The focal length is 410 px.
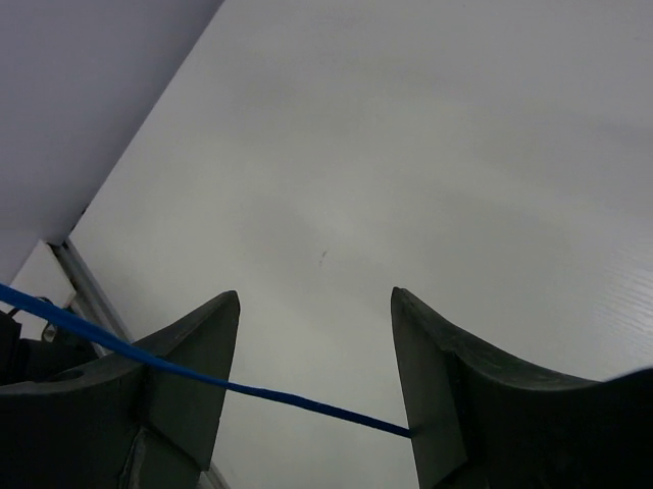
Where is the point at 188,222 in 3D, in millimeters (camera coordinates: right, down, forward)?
(-157, -28, 450)

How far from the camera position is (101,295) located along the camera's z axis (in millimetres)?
492

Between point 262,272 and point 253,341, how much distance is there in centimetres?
6.2

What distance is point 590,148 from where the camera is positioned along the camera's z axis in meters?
0.253

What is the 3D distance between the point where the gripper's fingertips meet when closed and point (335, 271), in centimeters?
17.4

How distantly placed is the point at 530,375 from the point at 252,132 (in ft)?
1.382

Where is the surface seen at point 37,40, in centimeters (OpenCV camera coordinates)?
(-39.0, -27.8, 53.5)

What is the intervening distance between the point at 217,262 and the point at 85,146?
38.7 cm

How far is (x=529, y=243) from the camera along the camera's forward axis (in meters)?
0.252

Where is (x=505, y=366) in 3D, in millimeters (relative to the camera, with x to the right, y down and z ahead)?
(35, 23, 78)

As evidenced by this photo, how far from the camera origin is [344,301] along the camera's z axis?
1.012ft

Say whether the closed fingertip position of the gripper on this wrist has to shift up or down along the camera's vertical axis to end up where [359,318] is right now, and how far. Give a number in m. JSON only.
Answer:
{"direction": "down", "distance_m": 0.033}

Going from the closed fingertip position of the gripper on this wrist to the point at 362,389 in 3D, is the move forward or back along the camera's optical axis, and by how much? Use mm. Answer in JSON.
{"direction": "forward", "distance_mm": 127}

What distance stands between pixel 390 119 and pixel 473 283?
0.165 meters

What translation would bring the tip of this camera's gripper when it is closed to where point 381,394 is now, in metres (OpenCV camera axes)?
(0.040, 0.079, 0.119)

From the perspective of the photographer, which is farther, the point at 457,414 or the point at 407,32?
the point at 407,32

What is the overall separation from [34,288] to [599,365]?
2.231ft

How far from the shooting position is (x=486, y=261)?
263 mm

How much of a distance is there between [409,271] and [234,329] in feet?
0.574

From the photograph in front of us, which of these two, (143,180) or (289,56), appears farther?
(143,180)

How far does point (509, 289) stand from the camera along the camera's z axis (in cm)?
24.9

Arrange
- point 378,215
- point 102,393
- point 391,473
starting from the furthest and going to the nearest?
point 378,215 > point 391,473 > point 102,393

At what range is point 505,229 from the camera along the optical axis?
0.863ft

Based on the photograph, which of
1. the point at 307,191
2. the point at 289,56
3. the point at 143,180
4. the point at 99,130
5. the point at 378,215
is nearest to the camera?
the point at 378,215

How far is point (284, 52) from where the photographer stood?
470 millimetres

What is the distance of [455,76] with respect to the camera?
328 mm

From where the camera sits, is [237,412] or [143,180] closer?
[237,412]
